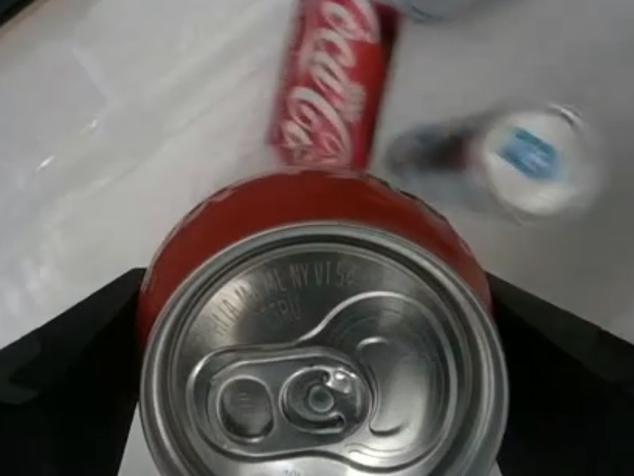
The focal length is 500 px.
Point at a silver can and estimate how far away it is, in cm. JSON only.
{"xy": [506, 163], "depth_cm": 21.0}
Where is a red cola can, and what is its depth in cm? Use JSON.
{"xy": [348, 17], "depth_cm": 27.2}
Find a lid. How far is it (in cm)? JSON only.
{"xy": [323, 369], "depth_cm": 7.7}
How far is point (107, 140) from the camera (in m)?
0.346
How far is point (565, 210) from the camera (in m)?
0.213
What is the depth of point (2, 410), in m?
0.050
